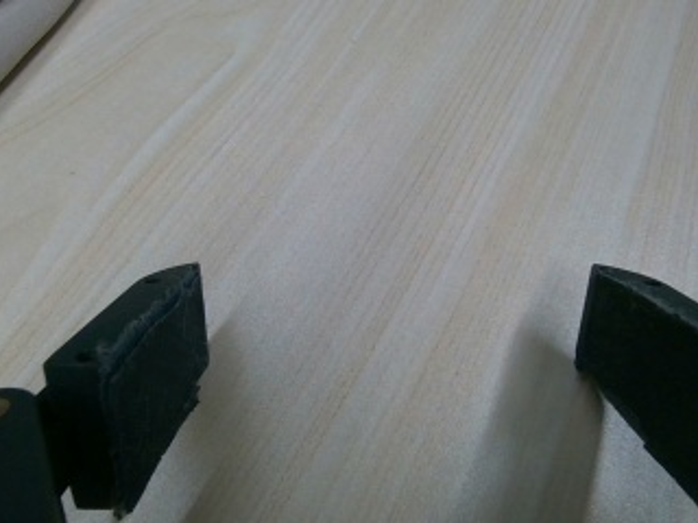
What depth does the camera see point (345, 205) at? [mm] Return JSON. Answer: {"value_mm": 123}
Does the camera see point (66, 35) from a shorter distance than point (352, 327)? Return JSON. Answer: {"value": false}
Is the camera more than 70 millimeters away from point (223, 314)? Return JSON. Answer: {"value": true}
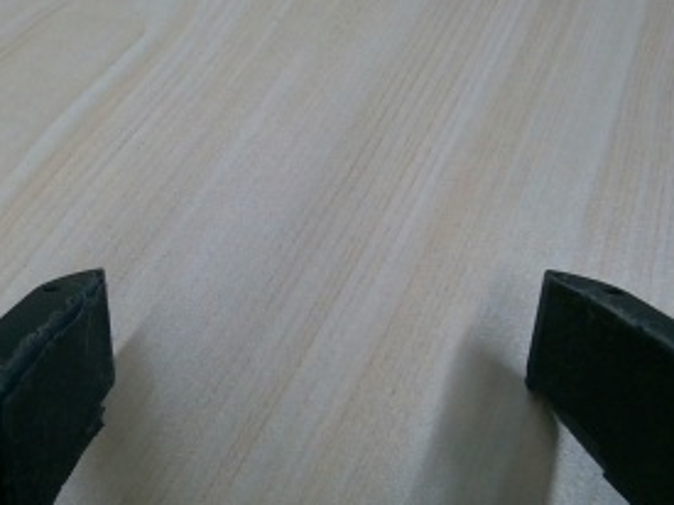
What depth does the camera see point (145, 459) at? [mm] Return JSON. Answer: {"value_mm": 93}
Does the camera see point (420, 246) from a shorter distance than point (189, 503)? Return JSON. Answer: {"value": false}
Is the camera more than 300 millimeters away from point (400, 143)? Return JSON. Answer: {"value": false}
